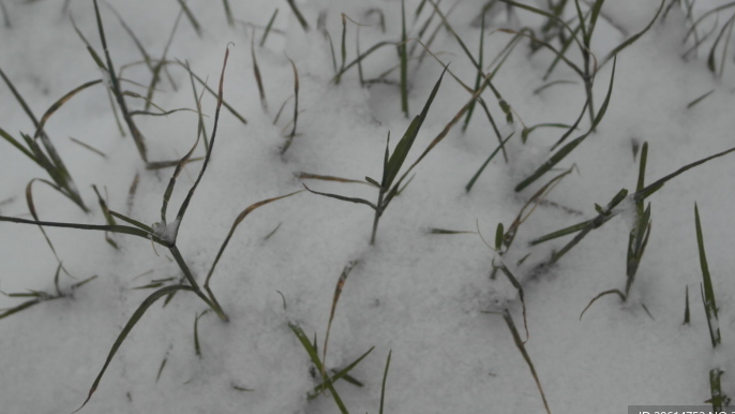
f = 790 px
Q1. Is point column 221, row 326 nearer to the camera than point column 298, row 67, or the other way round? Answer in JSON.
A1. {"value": "point column 221, row 326"}

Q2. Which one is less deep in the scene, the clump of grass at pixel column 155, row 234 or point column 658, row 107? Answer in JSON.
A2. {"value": "clump of grass at pixel column 155, row 234"}

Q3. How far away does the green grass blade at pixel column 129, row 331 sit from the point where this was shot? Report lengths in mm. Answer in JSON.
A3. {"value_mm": 321}

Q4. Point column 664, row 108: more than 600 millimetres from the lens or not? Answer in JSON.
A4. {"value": false}

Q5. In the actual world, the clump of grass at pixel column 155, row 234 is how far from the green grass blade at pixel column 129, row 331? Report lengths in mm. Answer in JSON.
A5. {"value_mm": 57}

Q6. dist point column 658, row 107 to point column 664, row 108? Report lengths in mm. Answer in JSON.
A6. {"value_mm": 3}

